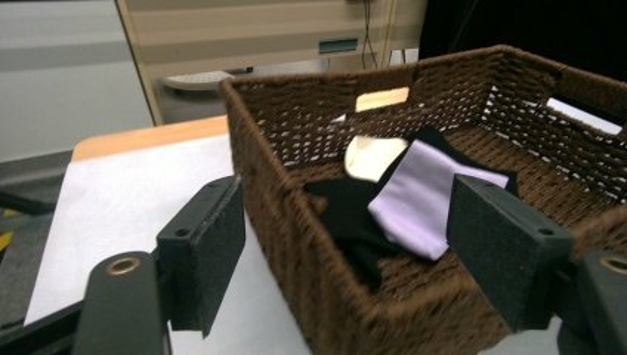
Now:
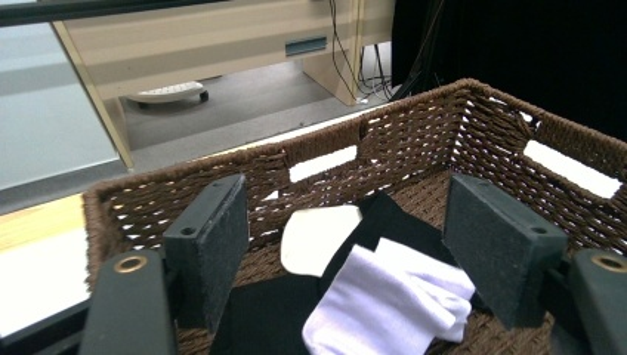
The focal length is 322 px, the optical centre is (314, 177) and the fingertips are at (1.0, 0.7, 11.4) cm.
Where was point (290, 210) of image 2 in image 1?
[352, 134]
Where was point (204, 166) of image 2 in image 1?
[299, 79]
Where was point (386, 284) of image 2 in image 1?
[438, 169]
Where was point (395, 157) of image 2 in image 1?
[438, 105]
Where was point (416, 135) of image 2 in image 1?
[456, 88]
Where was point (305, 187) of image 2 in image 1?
[365, 116]
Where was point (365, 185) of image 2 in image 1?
[412, 125]
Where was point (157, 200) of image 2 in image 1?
[262, 101]
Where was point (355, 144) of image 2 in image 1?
[408, 86]
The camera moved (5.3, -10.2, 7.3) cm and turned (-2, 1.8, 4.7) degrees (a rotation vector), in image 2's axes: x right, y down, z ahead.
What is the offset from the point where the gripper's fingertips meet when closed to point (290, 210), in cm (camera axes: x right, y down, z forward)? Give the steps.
Match in image 1: (352, 134)
Lens distortion: small
With the camera's turn undone = (352, 134) rotated by (2, -1.8, -4.7) degrees = (338, 120)
Disparity in y = 120 - 210 = -90 px
Pixels from centre = 120 - 177 = -57 px
Depth = (focal length * move down - pixels from centre * move ahead) / disparity = (322 * (-10.2) - (-57) * 7.3) / (-90) = (-3284.4 - (-416.1)) / (-90) = -2868.3 / (-90) = 31.9 cm
Right of the camera = (x - centre x) * depth / focal length = (290 - 314) * 31.9 / 322 = -2.4 cm
Down from the camera = (y - centre y) * depth / focal length = (210 - 177) * 31.9 / 322 = 3.3 cm
Offset = (right, down, depth) - fingertips = (-2.4, 3.3, 31.9) - (1.0, 0.7, 11.4) = (-3.4, 2.6, 20.5) cm
Between the fingers? no
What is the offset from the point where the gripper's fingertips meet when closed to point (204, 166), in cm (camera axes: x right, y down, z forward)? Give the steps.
Match in image 1: (299, 79)
Lens distortion: small
With the camera's turn undone = (299, 79) rotated by (2, -1.8, -4.7) degrees = (280, 68)
Disparity in y = 68 - 166 = -98 px
Pixels from centre = 68 - 177 = -109 px
Depth = (focal length * move down - pixels from centre * move ahead) / disparity = (322 * (-10.2) - (-109) * 7.3) / (-98) = (-3284.4 - (-795.7)) / (-98) = -2488.7 / (-98) = 25.4 cm
Right of the camera = (x - centre x) * depth / focal length = (204 - 314) * 25.4 / 322 = -8.7 cm
Down from the camera = (y - centre y) * depth / focal length = (166 - 177) * 25.4 / 322 = -0.9 cm
Offset = (right, down, depth) - fingertips = (-8.7, -0.9, 25.4) - (1.0, 0.7, 11.4) = (-9.7, -1.6, 14.0) cm
Between the fingers? no
